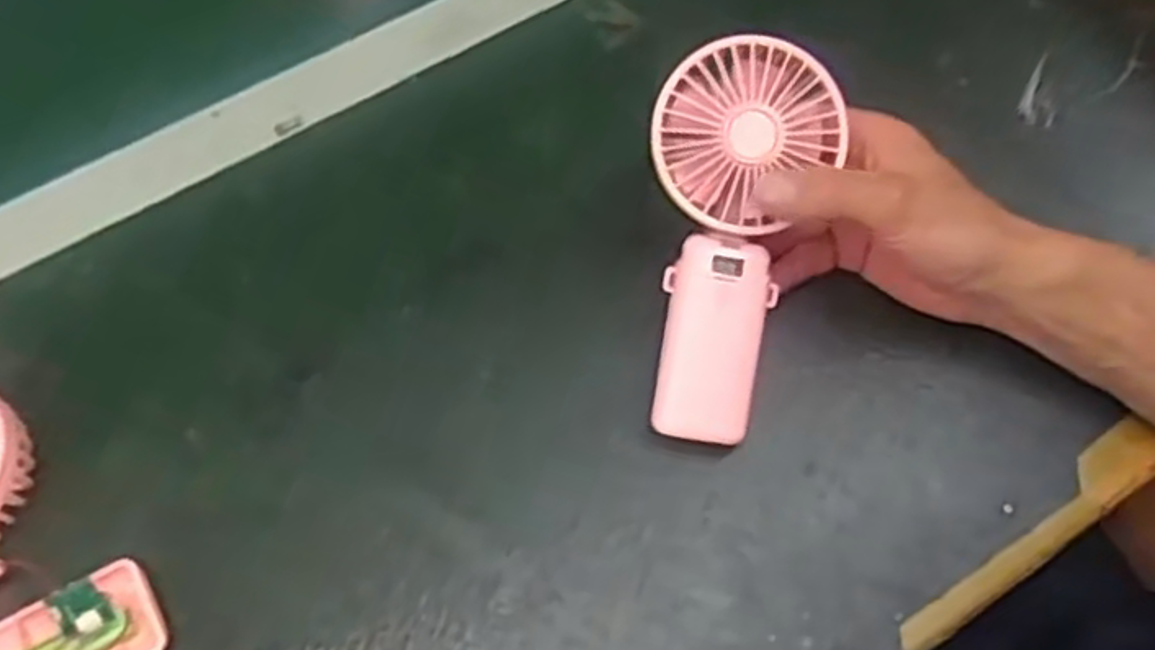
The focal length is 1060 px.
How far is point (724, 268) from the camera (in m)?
0.474
